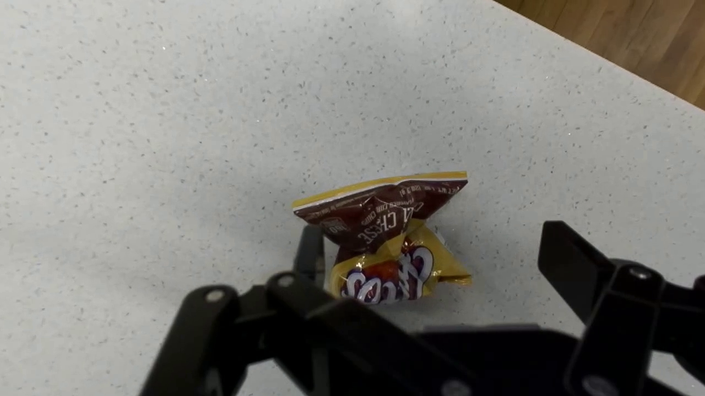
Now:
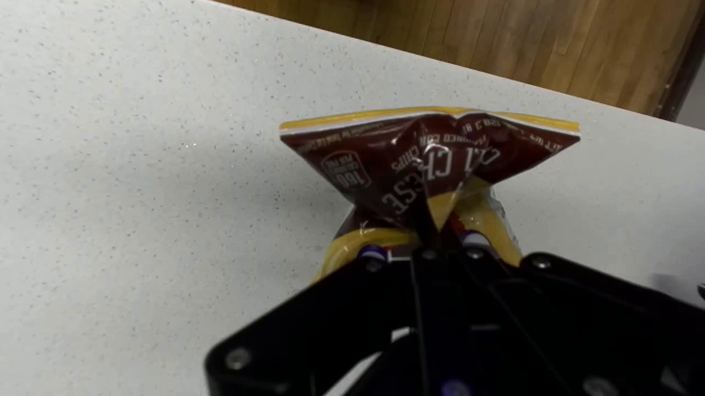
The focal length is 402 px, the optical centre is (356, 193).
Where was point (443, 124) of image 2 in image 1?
moved
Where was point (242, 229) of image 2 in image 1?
[251, 210]
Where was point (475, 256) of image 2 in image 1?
on the gripper
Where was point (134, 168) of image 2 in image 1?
[131, 93]
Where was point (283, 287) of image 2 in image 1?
hidden
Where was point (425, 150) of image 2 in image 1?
moved
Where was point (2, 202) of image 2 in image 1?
out of view
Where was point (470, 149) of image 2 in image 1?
moved
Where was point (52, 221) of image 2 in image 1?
[13, 140]
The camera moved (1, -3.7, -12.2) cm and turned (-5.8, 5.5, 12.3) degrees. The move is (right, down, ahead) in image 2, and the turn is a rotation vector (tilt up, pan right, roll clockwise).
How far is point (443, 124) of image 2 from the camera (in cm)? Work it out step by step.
Match in image 1: it moved, so can't triangulate
Estimated depth ≈ 14.4 cm
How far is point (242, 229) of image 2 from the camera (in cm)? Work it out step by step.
Match in image 1: (251, 210)
Lens distortion: small
Corrected for the turn = (251, 210) rotated by (5.8, -5.5, -12.3) degrees = (211, 196)
Shift in y = 196 − 229 = -33 px
Pixels from centre = 196 − 193 = 3 px
Depth = (focal length × move down − pixels from centre × move ahead) / shift = (402 × (-3.7) − 3 × (-12.2)) / (-33) = (-1487.4 − (-36.6)) / (-33) = -1450.8 / (-33) = 44.0 cm
